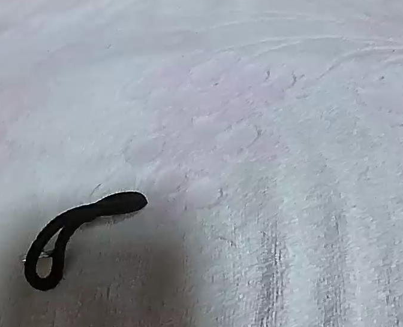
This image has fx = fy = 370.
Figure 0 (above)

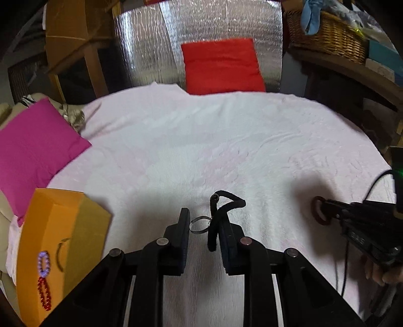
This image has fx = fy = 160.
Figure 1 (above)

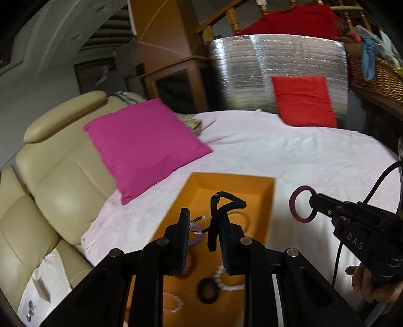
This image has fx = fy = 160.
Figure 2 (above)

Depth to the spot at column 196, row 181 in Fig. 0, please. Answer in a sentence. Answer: The depth is 17.9 centimetres.
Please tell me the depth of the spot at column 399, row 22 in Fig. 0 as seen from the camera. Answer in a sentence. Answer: It's about 31.0 centimetres away.
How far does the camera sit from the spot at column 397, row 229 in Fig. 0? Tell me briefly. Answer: Estimated at 14.9 centimetres.
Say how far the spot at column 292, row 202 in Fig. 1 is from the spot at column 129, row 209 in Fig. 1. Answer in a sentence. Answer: It comes to 24.4 centimetres.
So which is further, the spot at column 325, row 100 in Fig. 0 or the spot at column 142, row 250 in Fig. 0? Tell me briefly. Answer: The spot at column 325, row 100 in Fig. 0.
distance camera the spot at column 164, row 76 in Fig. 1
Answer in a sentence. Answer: I'd say 82.4 centimetres.
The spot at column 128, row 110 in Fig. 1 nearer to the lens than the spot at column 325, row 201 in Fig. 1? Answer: No
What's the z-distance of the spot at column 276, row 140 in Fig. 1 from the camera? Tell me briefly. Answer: About 29.3 centimetres from the camera.
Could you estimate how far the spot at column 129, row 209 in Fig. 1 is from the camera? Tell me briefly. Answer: 21.9 centimetres or so.
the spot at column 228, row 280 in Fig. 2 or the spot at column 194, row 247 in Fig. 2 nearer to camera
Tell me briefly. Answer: Should be the spot at column 228, row 280 in Fig. 2.
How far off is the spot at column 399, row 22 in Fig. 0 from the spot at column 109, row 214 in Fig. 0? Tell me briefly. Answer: Just about 32.2 centimetres.
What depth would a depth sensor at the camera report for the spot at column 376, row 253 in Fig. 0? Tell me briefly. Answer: Depth: 14.2 centimetres.
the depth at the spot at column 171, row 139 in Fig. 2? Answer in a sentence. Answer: The depth is 54.9 centimetres.
